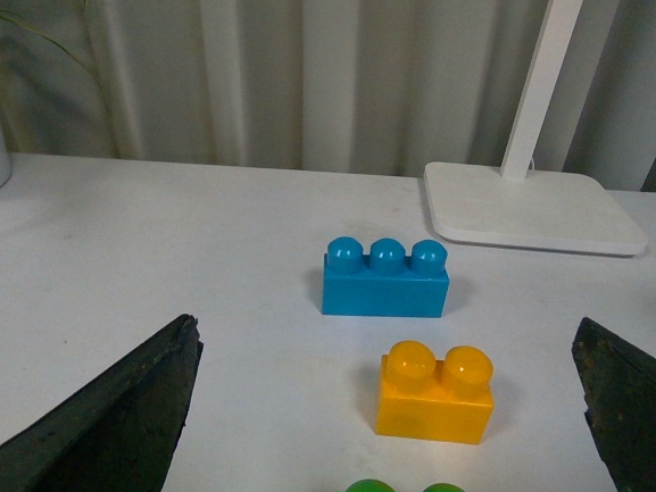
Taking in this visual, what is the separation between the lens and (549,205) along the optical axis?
494mm

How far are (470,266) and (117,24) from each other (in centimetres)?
48.9

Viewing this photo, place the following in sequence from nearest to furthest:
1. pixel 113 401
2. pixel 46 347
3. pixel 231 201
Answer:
pixel 113 401, pixel 46 347, pixel 231 201

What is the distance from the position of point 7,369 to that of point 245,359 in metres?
0.157

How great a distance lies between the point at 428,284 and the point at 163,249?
0.808 ft

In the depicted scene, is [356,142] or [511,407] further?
[356,142]

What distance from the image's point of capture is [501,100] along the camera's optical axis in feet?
1.937

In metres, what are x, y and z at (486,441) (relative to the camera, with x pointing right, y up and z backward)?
(0.095, -0.118, -0.269)

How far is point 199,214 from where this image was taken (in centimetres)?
48.2

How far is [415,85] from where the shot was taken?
0.594m

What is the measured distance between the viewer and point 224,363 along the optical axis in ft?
1.034

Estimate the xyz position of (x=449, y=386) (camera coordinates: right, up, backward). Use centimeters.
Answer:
(6.8, -7.8, -24.9)

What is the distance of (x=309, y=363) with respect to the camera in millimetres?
317

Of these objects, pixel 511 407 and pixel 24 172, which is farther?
pixel 24 172

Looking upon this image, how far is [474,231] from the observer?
44.0 centimetres

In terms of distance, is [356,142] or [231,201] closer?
[231,201]

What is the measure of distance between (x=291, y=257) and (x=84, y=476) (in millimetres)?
359

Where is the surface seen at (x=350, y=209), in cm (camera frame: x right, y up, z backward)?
(2.5, 4.0, -50.4)

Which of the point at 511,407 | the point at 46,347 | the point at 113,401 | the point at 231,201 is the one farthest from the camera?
the point at 231,201

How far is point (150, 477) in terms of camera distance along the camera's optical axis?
8.2 cm

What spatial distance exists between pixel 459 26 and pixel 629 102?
24.2 centimetres

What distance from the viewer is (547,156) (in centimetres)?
59.4

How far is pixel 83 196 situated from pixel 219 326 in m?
0.271
